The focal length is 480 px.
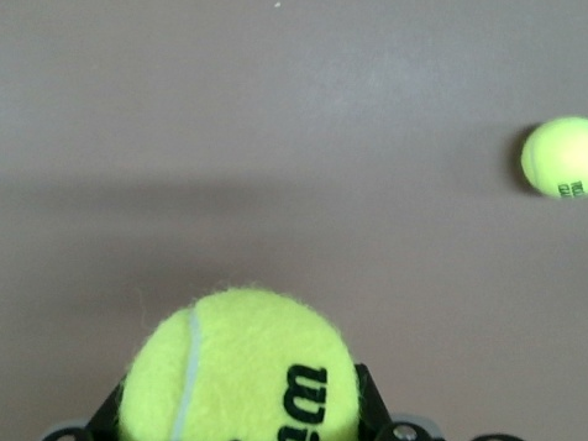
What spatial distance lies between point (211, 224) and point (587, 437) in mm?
421

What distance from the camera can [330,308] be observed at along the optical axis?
45.2 cm

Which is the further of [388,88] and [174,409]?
[388,88]

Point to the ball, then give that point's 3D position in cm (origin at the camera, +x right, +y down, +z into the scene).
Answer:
(241, 399), at (-1.2, 4.2, 11.1)

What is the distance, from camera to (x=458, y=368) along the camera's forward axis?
1.522 ft

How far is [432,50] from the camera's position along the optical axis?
41.3 centimetres

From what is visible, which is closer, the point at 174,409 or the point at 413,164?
the point at 174,409

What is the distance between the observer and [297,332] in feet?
0.408

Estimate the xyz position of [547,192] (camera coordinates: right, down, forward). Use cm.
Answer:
(21.0, -2.4, 40.0)

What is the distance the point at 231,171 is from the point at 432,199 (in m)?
0.184

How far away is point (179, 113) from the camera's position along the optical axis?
41.9 centimetres

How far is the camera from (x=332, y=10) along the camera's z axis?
1.331ft

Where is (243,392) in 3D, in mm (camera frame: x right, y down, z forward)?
(-12, 40, 112)

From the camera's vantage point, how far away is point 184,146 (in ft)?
1.394

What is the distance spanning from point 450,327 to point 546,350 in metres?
0.095

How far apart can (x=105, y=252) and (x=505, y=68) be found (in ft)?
1.297

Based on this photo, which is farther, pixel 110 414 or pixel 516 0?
pixel 516 0

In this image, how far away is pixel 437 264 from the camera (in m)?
0.446
